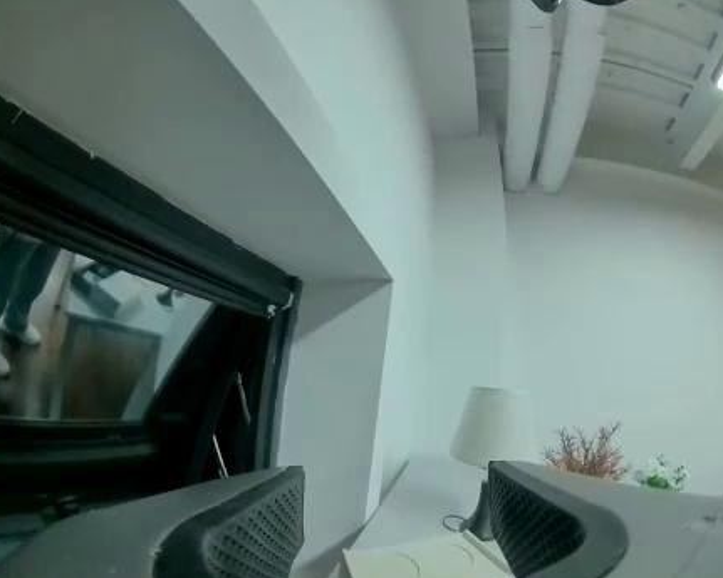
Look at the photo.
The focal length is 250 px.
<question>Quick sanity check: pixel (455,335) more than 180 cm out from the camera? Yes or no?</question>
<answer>No.</answer>
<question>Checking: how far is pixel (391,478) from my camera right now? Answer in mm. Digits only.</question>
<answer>658</answer>
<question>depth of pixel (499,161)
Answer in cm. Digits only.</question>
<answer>135.0</answer>
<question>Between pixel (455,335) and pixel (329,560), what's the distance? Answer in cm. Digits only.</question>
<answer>101.2</answer>
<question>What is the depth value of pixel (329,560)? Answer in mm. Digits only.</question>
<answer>438</answer>
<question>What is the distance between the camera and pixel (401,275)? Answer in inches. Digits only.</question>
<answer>28.7</answer>
